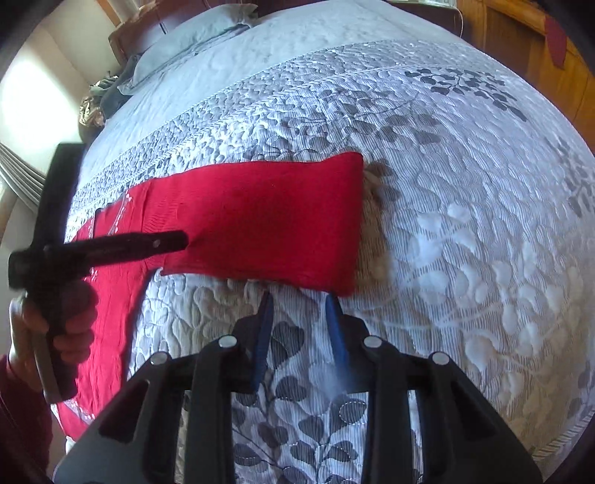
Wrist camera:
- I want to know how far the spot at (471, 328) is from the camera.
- 4.3 inches.
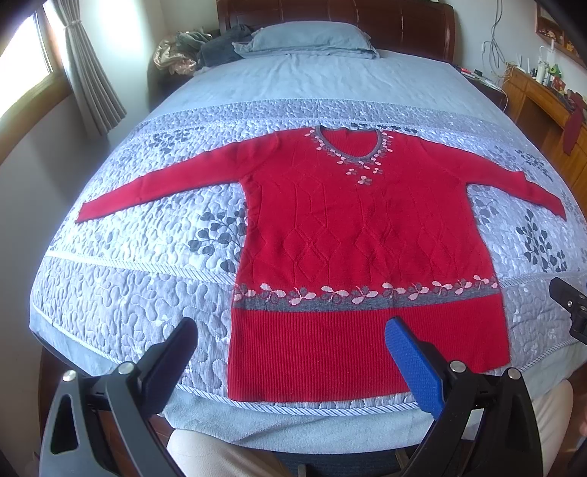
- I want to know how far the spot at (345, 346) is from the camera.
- 9.6 inches.
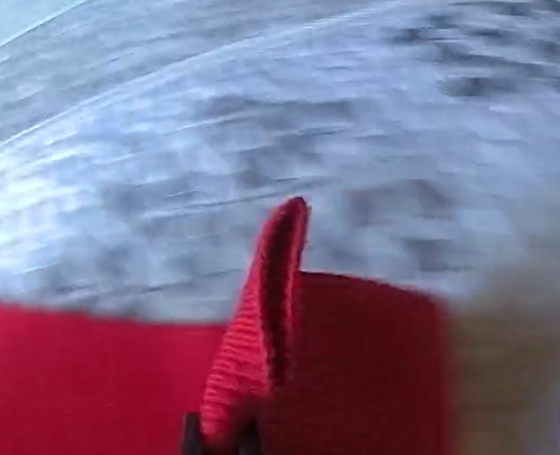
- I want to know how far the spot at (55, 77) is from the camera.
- 14.0 inches.
